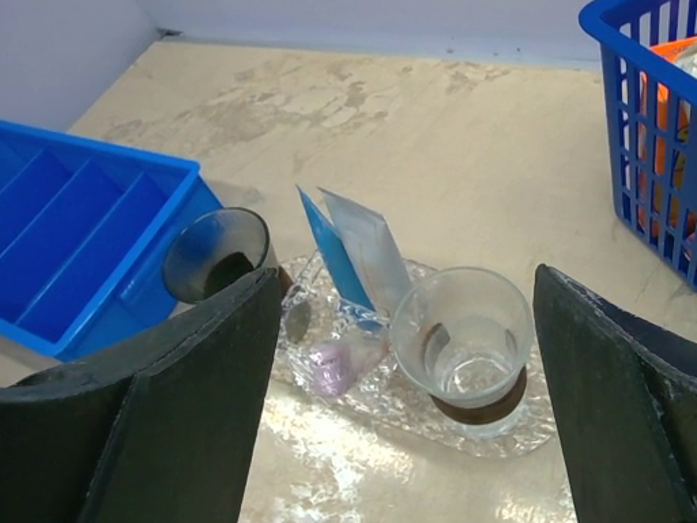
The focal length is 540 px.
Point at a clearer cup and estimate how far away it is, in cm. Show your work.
Position in the image: (463, 327)
Opposite edges: (447, 414), (473, 269)
Size in the image = sqrt((473 - 447)^2 + (414 - 269)^2) = 147 px
Actual size: about 9.4 cm
Depth = focal length * actual size / size in the image = 540 * 9.4 / 147 = 34.5 cm
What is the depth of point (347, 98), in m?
0.64
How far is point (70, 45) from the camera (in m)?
0.75
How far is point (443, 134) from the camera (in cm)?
57.0
